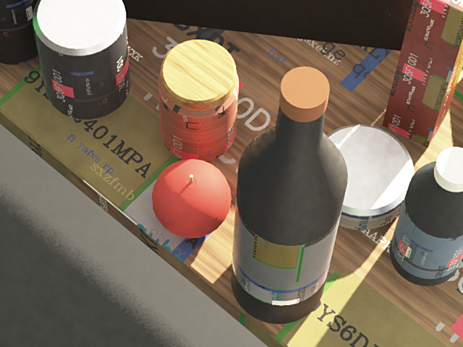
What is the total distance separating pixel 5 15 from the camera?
111.7cm

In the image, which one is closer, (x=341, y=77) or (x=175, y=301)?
(x=341, y=77)

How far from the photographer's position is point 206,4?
118.2 centimetres

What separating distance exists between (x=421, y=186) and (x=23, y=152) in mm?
1145

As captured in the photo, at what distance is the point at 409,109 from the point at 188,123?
187mm

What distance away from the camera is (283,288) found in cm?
102.0

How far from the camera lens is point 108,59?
109.2cm

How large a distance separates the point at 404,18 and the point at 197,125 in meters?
0.212

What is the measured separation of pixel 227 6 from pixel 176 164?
16.9 centimetres

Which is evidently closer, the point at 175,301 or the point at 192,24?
the point at 192,24

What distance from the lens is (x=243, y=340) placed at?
6.324 ft

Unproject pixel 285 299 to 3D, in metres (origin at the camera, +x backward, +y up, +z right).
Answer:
(-1.040, -0.096, 0.041)

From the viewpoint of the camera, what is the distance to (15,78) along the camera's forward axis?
1184 millimetres

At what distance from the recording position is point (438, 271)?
3.535ft

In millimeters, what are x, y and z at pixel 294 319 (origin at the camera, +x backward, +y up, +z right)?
(-1083, -116, 50)

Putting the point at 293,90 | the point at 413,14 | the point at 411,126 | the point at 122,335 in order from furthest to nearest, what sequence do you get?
the point at 122,335, the point at 411,126, the point at 413,14, the point at 293,90

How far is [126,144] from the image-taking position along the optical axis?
1.157 meters
